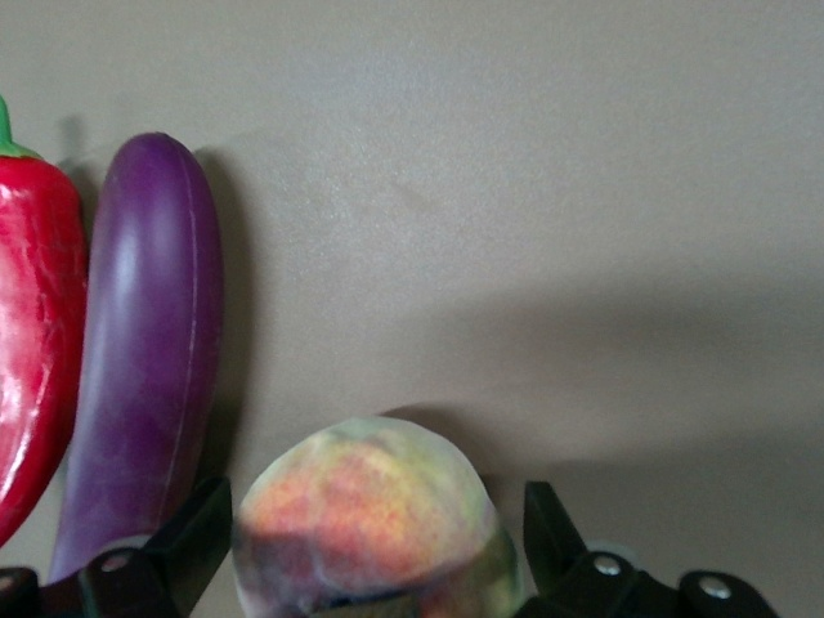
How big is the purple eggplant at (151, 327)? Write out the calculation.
True size ≈ 12.8 cm
Edges: (126, 537), (174, 139)
Size in the image = √((174 − 126)² + (537 − 139)²) = 401 px
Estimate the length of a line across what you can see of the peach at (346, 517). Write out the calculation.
True size ≈ 6.8 cm
Edges: (236, 517), (497, 517)
Size in the image = 497 − 236 = 261 px
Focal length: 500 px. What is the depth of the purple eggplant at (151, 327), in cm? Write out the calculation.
Distance from the camera = focal length × true size ÷ size in the image = 500 × 12.8 ÷ 401 = 16.0 cm
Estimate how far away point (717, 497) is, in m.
0.152
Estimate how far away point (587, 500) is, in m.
0.161
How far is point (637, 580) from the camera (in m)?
0.101
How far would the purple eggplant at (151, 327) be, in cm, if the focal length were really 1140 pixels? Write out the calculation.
Distance from the camera = focal length × true size ÷ size in the image = 1140 × 12.8 ÷ 401 = 36.4 cm
